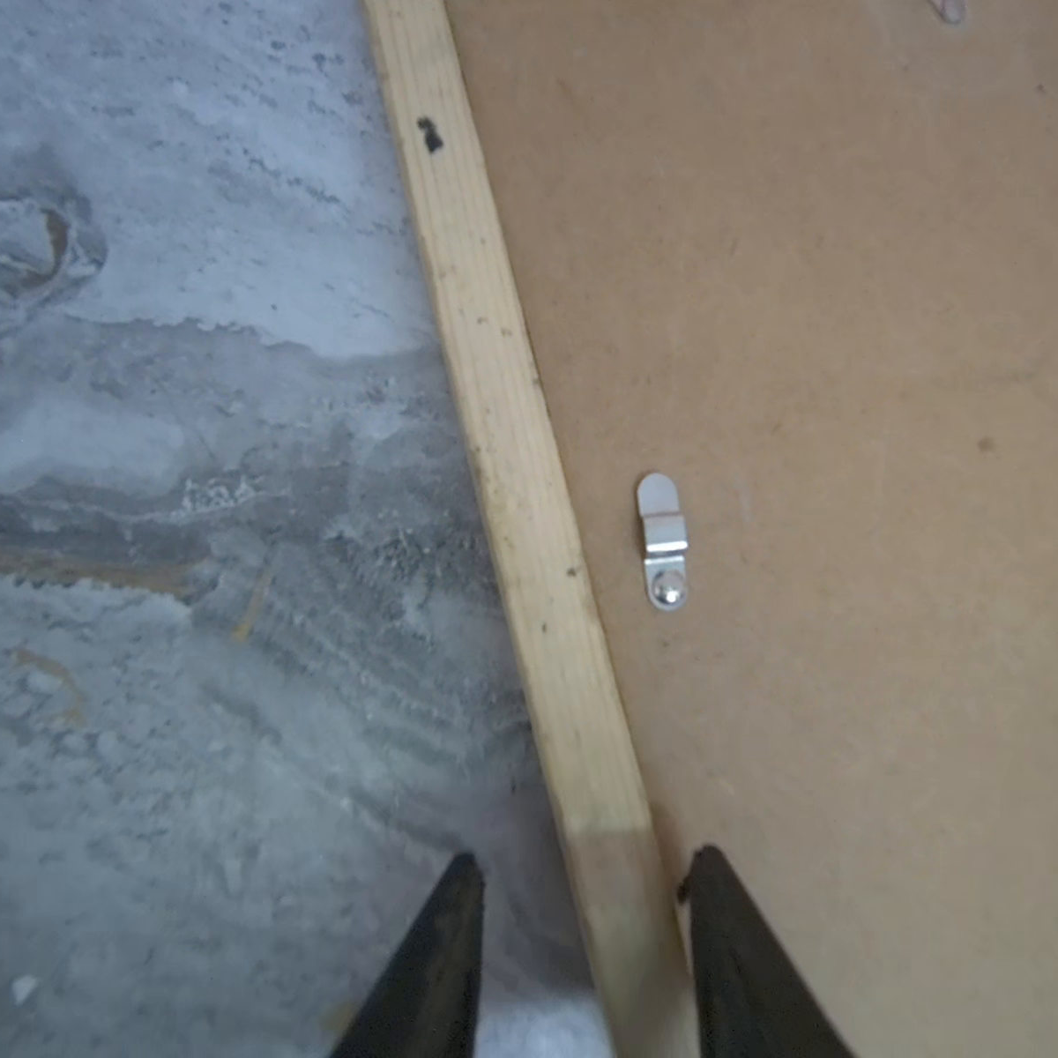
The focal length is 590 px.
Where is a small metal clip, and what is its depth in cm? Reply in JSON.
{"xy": [657, 494], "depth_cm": 11.2}
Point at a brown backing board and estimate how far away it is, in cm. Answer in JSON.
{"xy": [998, 299], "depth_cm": 12.9}
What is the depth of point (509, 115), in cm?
11.9
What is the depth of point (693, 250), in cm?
12.1
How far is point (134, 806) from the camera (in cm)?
10.2
